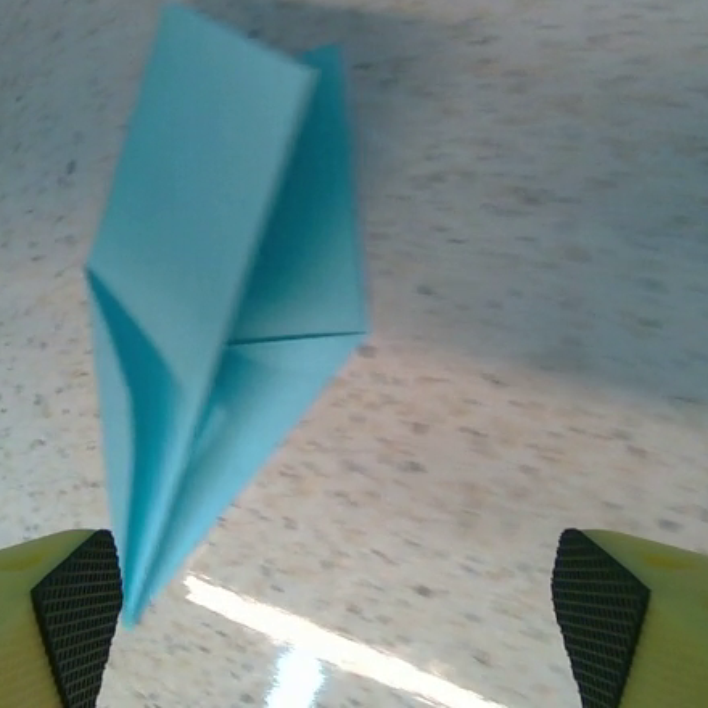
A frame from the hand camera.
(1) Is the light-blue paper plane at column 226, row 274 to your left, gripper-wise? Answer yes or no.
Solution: yes
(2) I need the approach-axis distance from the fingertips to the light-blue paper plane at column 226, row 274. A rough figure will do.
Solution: 9 centimeters
